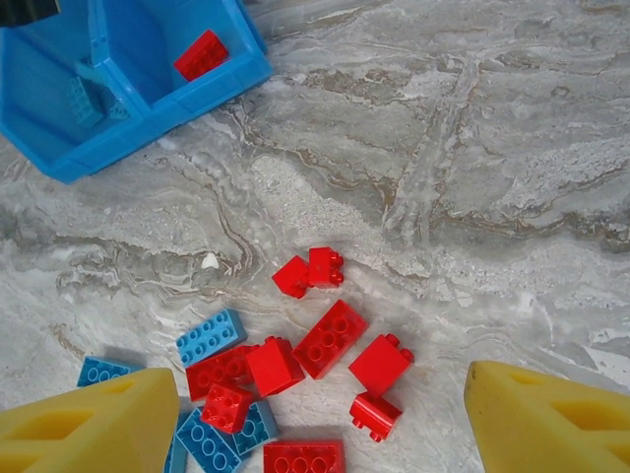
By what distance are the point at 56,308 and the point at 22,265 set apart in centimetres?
10.0

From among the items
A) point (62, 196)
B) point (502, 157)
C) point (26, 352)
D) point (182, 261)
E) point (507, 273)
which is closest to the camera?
point (507, 273)

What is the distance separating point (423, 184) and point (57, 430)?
336mm

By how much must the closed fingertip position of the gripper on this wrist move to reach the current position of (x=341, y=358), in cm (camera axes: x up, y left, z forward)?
(-6.9, -2.0, 23.9)

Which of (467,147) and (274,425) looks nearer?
(274,425)

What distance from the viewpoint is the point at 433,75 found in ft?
1.281

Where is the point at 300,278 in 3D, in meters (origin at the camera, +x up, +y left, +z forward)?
(-0.037, 0.014, 0.341)

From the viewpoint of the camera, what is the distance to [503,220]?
12.89 inches

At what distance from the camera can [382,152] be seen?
384mm

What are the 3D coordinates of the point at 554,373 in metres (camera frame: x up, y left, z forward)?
(-0.102, -0.177, 0.283)

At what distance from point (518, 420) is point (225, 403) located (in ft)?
0.941

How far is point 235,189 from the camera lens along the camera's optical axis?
0.430 m

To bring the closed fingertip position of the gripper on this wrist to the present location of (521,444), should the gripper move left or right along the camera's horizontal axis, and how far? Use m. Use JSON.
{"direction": "right", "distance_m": 0.037}

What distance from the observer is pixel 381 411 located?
0.277 metres

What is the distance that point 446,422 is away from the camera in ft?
0.976

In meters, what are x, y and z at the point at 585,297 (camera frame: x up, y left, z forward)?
(-0.046, -0.206, 0.291)

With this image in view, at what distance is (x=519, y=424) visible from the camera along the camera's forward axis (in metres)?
0.071

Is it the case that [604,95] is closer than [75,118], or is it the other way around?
[604,95]

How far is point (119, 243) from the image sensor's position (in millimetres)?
464

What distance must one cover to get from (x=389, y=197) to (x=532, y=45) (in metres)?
0.200

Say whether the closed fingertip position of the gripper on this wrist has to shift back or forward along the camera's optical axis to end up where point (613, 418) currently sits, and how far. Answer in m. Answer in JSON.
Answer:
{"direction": "back", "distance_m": 0.026}

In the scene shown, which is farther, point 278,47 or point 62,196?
point 62,196

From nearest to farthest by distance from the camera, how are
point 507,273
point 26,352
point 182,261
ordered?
point 507,273 < point 182,261 < point 26,352

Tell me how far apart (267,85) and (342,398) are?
35.6 centimetres

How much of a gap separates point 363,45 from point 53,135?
15.84 inches

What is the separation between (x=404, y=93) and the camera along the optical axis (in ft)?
1.298

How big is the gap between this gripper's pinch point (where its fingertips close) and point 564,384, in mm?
52
